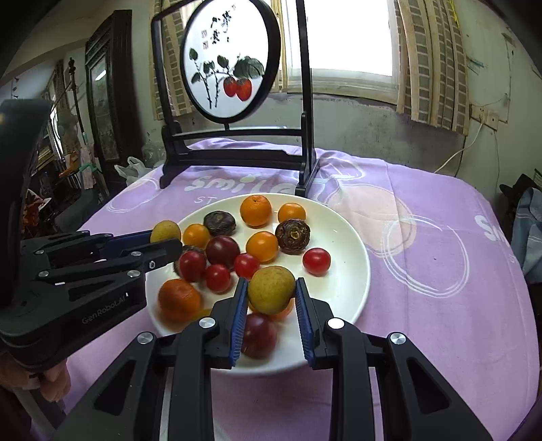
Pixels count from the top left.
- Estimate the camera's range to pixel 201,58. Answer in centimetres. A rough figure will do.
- Around 31 cm.
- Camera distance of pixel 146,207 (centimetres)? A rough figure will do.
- Around 38 cm.
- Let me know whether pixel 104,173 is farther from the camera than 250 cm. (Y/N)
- N.
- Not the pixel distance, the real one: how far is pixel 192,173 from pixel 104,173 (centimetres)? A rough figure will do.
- Around 161 cm.
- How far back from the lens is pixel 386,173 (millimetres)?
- Around 382 mm.
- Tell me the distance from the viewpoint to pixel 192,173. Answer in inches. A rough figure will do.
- Around 19 in.
